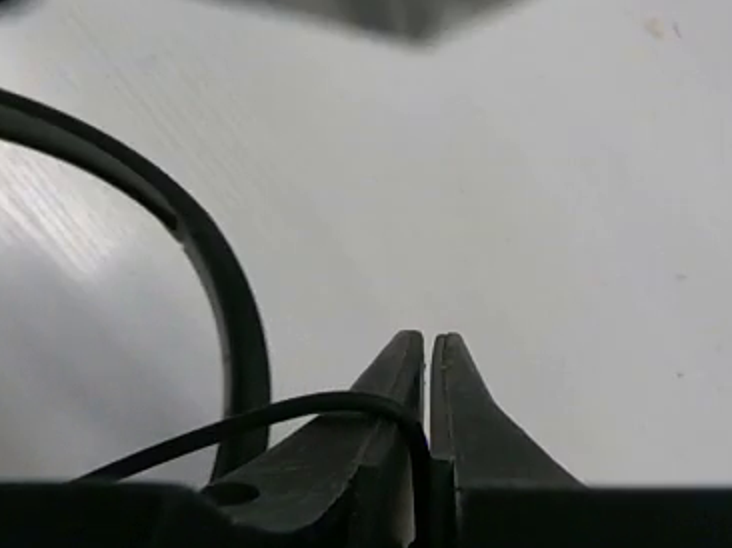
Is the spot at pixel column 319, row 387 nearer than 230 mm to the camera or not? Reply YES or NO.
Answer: NO
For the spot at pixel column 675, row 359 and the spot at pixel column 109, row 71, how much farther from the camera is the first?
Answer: 76 mm
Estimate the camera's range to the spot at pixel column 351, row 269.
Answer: 366 mm
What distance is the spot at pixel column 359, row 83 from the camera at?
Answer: 379 mm
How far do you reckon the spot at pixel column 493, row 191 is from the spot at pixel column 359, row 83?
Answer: 86 mm
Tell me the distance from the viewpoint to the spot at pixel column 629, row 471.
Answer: 401 mm
